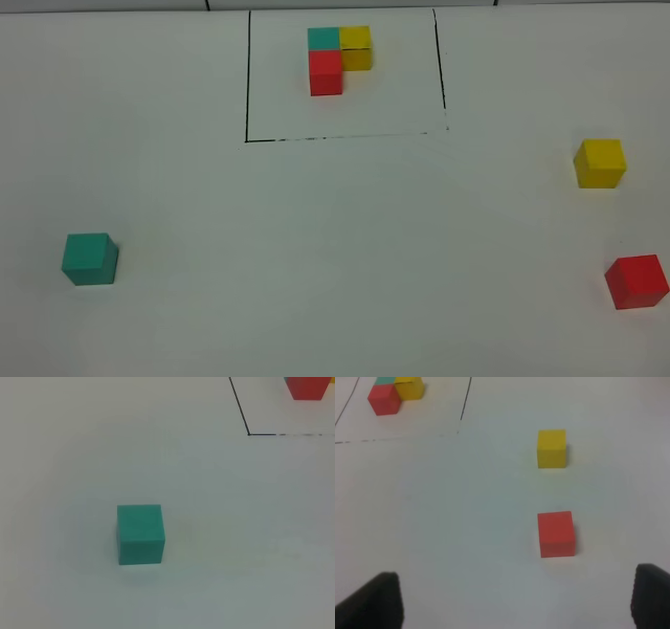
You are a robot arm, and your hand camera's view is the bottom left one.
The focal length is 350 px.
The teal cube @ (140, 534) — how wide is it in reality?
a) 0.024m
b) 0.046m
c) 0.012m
b
